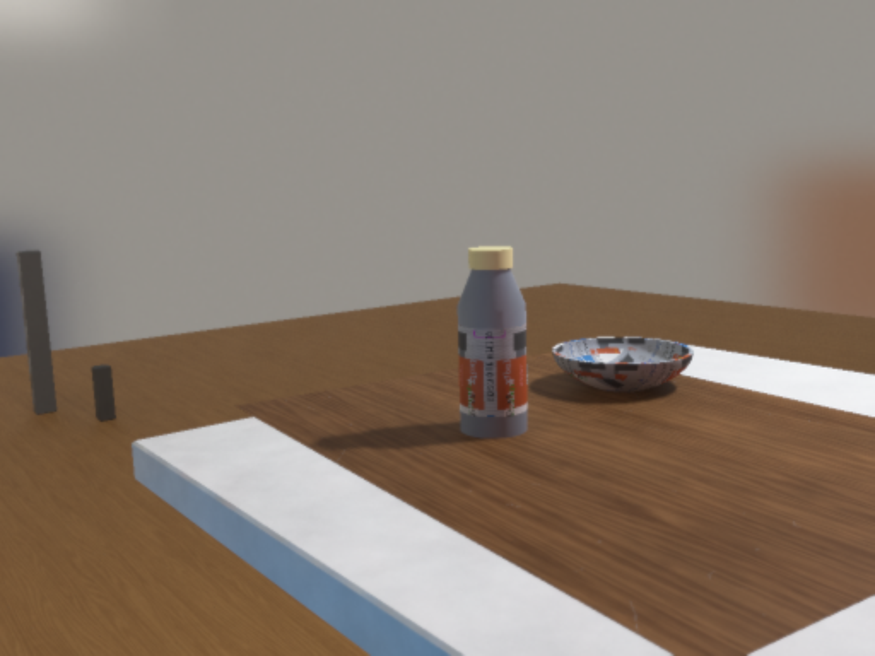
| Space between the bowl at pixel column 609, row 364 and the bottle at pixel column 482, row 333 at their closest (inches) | 3.2 |
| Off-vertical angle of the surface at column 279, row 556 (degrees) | 0 |
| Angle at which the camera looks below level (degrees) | 10 |
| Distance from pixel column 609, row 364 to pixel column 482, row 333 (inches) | 5.5 |
